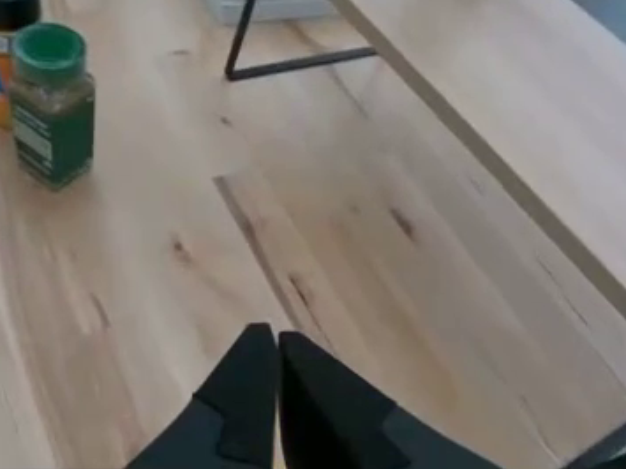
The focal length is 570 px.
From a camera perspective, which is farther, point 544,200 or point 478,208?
point 478,208

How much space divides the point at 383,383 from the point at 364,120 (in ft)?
0.870

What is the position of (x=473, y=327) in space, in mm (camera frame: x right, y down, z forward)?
(118, 70, 448)

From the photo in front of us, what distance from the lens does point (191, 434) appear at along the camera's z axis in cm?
6.3

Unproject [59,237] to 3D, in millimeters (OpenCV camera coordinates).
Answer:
(-177, 2, 378)

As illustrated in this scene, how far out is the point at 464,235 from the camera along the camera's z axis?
50.5 centimetres

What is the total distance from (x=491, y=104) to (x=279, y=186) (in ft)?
0.584

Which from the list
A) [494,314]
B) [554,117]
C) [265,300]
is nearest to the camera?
[554,117]

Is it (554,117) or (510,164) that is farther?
(554,117)

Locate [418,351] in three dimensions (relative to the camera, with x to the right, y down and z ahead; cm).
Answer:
(7.3, 8.3, 41.9)

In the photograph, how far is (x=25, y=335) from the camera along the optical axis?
0.330 meters

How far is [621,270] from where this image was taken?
30.2 cm

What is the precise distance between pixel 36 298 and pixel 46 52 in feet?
0.509

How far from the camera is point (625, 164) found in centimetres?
36.0

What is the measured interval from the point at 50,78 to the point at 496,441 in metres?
0.369

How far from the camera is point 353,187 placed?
49.8cm

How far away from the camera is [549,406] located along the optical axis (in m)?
0.427

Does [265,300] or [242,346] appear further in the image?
[265,300]

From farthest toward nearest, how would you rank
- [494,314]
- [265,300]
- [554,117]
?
[494,314]
[265,300]
[554,117]

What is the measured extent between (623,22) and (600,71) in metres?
2.657

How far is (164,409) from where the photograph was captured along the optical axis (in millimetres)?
332

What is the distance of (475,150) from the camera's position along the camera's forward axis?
340 mm

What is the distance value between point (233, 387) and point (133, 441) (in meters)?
0.274
